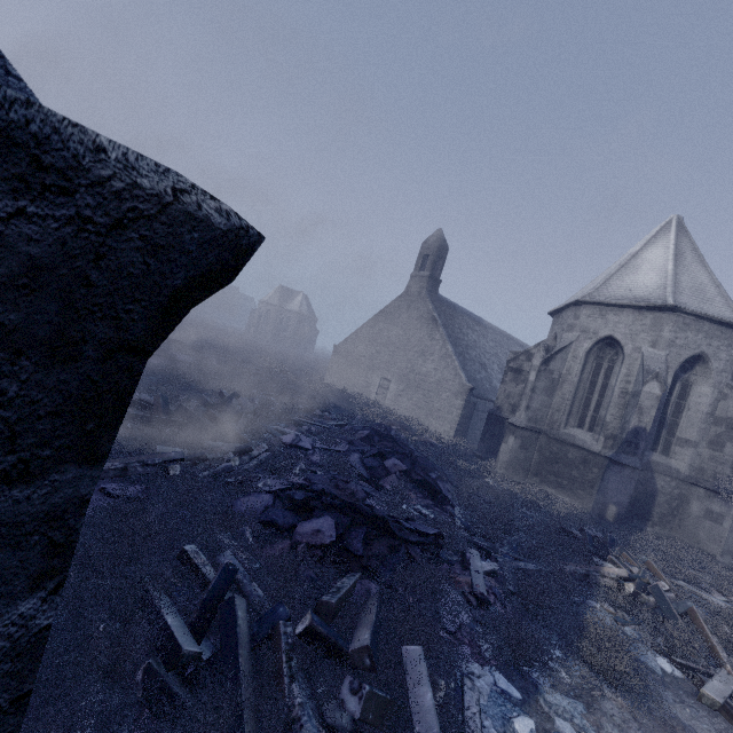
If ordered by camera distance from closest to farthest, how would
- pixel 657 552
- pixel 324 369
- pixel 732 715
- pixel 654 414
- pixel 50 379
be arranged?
1. pixel 50 379
2. pixel 732 715
3. pixel 657 552
4. pixel 654 414
5. pixel 324 369

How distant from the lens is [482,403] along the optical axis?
22172mm

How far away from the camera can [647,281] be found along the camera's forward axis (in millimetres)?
13258

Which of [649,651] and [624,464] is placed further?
[624,464]

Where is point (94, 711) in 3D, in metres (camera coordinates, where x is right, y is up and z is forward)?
(-1.87, -2.38, 2.52)

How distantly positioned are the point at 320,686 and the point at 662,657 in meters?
5.40

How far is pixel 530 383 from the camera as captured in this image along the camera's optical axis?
550 inches

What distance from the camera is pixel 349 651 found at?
3160 mm

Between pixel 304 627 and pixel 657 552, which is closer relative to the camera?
pixel 304 627

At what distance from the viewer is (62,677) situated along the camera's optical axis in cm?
265

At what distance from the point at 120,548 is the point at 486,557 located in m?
6.16

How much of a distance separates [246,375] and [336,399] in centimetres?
557

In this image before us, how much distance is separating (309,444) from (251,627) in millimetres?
6978

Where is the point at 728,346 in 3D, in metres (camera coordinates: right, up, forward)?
(11.92, 0.66, 12.05)

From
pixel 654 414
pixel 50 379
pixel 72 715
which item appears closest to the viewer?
pixel 50 379

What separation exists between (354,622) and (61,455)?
416 centimetres

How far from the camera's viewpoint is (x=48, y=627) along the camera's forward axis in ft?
2.88

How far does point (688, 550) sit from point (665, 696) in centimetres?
878

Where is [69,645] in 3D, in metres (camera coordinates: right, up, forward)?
(-2.30, -2.16, 2.83)

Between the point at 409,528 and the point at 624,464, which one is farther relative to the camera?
the point at 624,464

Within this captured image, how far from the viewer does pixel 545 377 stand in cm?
1389

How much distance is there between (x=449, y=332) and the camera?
24.0m

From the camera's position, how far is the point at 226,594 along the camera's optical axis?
3.72m
